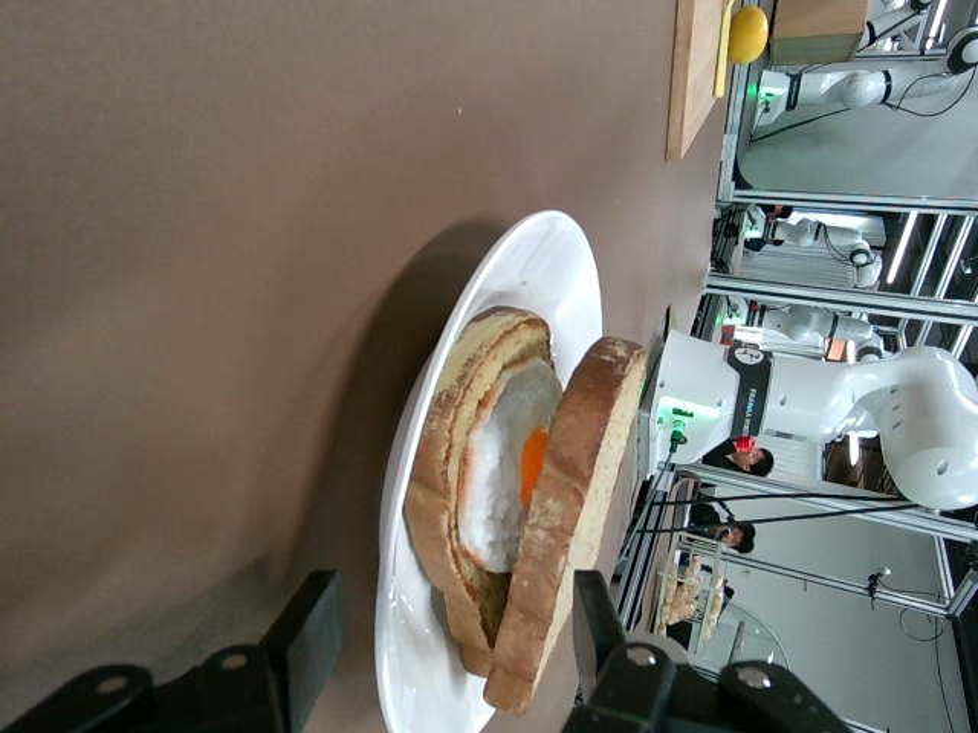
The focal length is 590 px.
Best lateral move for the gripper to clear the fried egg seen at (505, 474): left.
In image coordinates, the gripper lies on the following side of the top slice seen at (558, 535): left.
